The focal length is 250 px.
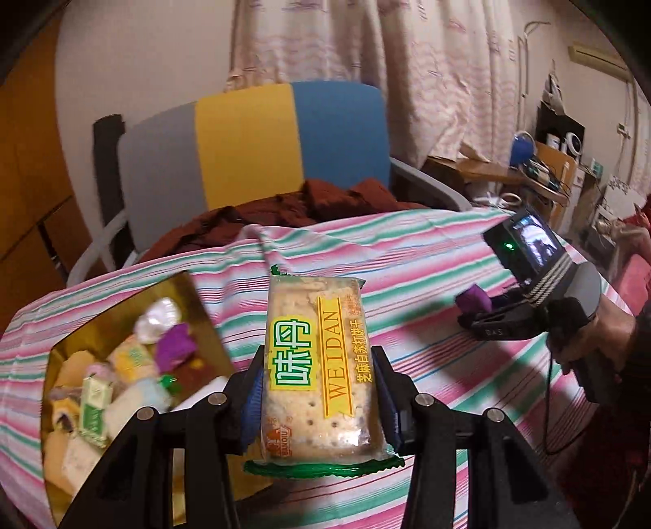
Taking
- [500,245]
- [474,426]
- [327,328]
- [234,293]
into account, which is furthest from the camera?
[234,293]

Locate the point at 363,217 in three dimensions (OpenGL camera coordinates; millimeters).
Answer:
(87, 132, -480)

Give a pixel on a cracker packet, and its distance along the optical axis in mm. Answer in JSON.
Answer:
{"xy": [317, 366], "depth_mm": 99}

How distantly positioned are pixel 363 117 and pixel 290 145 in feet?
1.063

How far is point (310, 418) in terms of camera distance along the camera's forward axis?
86mm

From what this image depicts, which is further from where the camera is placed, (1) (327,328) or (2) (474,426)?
(1) (327,328)

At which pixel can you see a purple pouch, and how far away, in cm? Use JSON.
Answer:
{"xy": [474, 301], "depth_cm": 26.8}

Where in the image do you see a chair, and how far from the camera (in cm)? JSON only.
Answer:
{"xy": [243, 138], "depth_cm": 76.7}

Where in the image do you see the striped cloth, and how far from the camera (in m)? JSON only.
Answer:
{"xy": [407, 260], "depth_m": 0.384}

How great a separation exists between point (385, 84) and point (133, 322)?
3.916 ft

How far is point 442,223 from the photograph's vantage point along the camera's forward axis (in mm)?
467

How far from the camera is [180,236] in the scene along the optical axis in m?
0.594

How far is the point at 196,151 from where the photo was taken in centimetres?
75.0

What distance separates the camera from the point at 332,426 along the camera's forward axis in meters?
0.085

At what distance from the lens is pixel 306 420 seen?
0.085m

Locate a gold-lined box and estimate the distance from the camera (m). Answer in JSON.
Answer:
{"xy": [191, 301], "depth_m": 0.320}

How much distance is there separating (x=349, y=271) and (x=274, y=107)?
77.1 centimetres

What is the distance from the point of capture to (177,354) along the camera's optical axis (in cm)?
22.9

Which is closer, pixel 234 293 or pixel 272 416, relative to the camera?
pixel 272 416

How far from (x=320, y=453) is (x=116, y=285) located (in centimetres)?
50.1

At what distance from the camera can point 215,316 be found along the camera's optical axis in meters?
0.313

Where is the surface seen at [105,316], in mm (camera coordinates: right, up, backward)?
(-293, -43, -247)
